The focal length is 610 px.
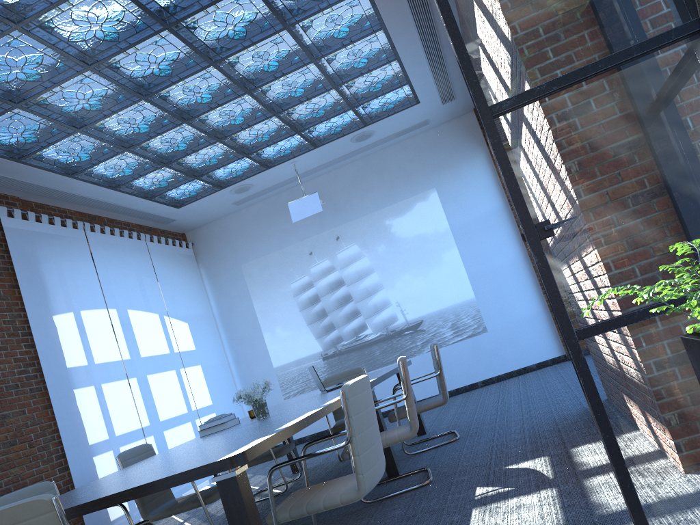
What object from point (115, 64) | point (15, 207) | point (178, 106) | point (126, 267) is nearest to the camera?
point (115, 64)

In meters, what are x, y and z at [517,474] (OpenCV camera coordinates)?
(1.06, 1.20, 3.85)

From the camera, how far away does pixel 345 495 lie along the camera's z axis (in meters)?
3.07

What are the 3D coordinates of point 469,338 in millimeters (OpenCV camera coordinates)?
(1808, 778, 9182)

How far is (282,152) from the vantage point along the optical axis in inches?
328

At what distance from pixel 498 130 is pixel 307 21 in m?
3.89

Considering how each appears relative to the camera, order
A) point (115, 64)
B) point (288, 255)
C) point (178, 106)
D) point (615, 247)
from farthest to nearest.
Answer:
point (288, 255), point (178, 106), point (115, 64), point (615, 247)

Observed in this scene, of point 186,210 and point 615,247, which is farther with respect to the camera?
point 186,210

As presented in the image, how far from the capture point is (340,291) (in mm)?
9725

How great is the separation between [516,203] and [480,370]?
7.34 meters

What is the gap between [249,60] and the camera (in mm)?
5768

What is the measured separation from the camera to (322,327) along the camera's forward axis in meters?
9.78

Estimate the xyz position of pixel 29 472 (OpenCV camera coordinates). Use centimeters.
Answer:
(-305, 177, 576)

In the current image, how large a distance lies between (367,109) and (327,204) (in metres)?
2.25

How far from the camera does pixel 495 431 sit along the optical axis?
18.0 feet

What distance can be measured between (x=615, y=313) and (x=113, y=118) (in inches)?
212

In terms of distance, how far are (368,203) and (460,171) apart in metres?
1.51

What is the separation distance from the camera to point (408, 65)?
698 centimetres

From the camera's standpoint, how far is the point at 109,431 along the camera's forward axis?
271 inches

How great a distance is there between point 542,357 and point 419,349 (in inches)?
71.5

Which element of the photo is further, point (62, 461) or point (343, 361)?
point (343, 361)

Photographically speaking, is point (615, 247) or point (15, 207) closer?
point (615, 247)

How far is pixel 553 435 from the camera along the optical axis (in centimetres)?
457
